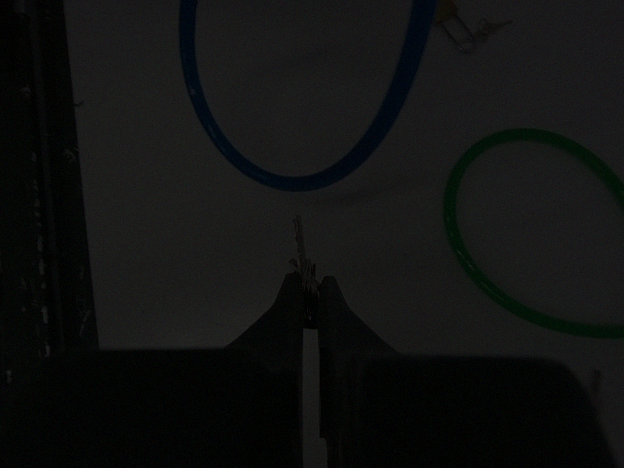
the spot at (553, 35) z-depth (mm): 413
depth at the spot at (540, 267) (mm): 366
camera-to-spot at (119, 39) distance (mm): 415
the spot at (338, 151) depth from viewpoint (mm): 388
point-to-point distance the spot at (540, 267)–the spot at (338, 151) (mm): 227
